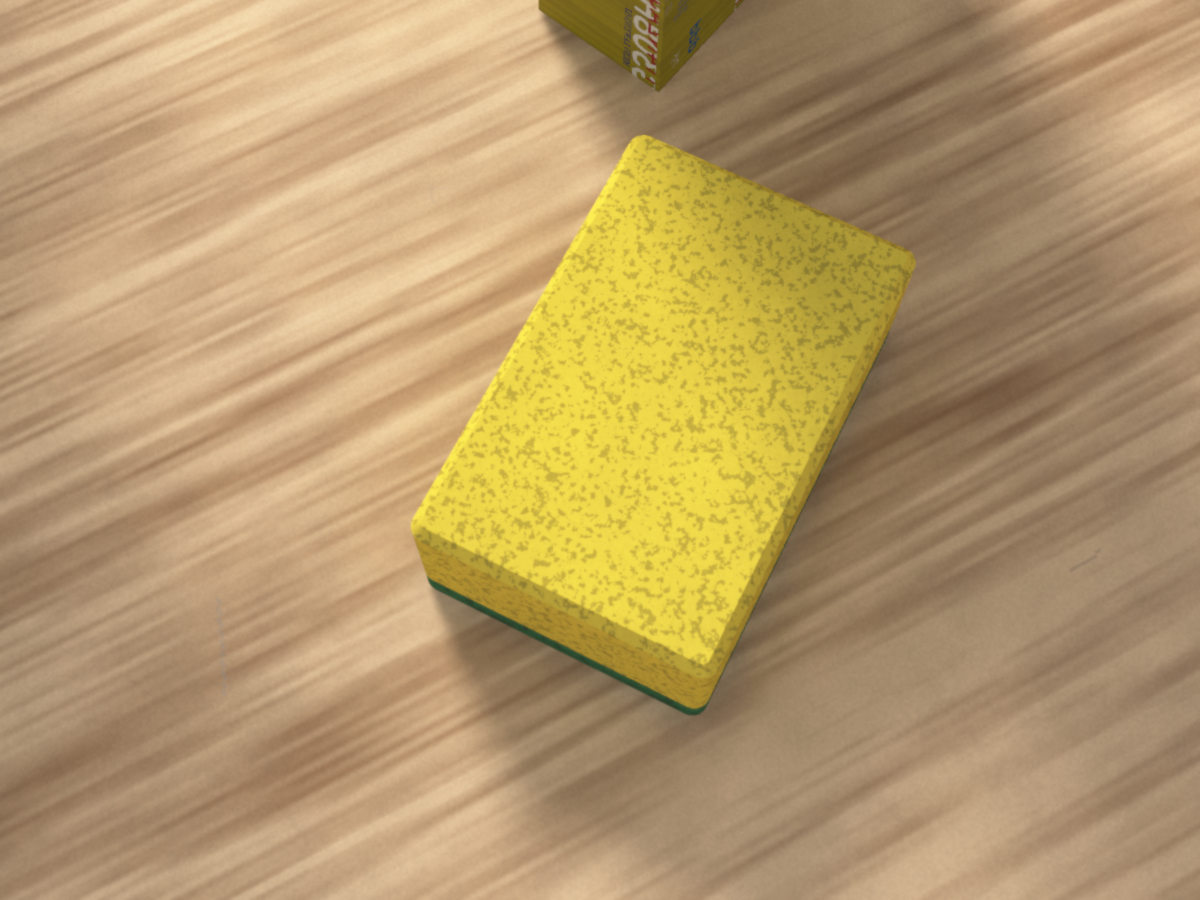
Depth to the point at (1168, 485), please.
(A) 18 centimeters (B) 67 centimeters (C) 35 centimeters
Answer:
C
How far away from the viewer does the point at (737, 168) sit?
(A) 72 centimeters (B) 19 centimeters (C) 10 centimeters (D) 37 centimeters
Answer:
D
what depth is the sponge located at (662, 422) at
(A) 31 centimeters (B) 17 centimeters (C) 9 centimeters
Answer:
A
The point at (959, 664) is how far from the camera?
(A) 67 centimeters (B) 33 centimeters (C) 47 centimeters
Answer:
B
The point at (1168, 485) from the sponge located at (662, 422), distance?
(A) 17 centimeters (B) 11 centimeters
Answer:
B
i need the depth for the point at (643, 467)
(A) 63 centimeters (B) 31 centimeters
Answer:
B
